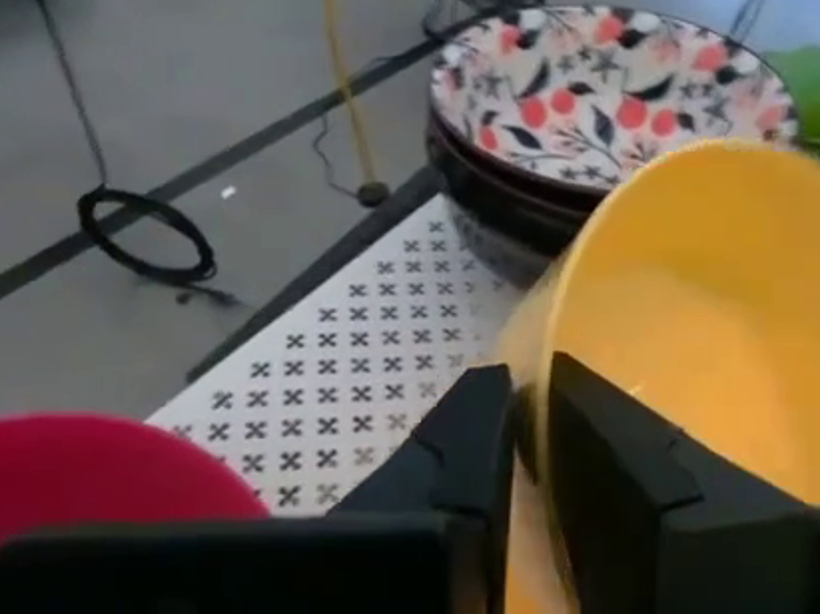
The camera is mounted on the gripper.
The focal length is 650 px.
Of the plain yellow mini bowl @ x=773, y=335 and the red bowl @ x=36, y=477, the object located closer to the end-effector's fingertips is the plain yellow mini bowl.
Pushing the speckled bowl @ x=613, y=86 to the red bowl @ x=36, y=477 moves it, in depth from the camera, closer
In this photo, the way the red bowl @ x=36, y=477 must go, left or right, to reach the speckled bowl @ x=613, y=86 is right.
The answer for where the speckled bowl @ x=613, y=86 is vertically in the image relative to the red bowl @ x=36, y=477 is up.
